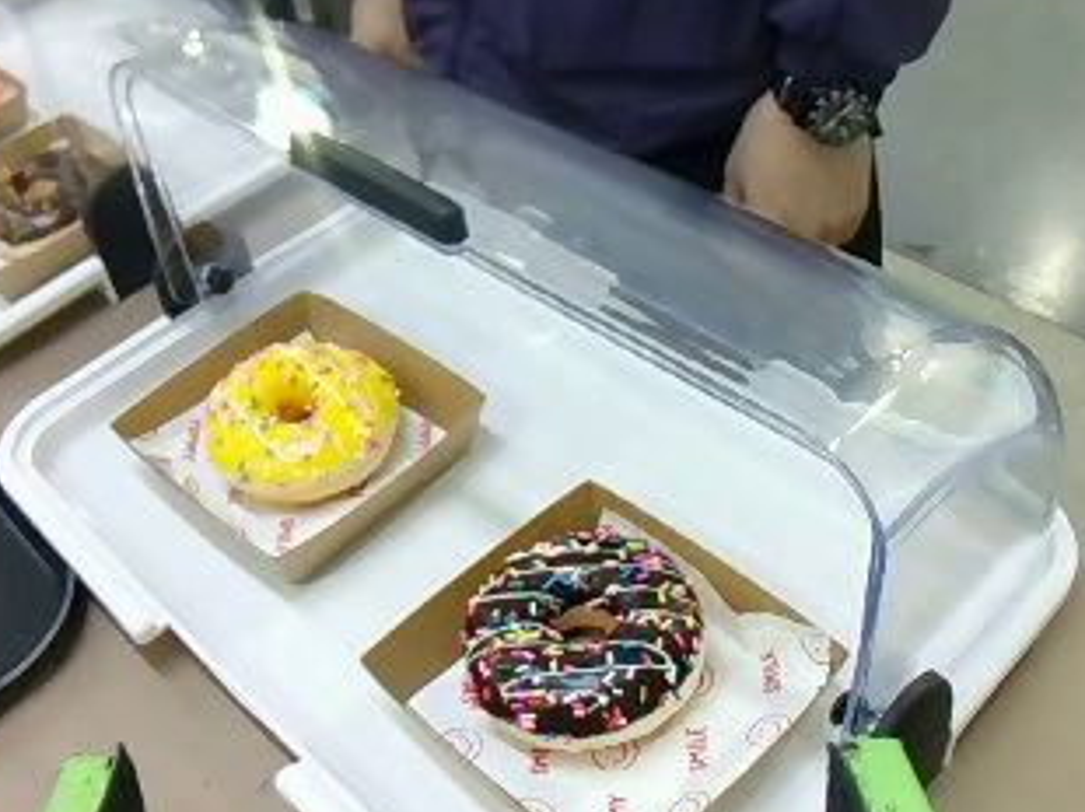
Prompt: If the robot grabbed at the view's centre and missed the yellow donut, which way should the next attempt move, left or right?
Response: Left.

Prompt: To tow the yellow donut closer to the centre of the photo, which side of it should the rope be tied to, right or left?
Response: Right.

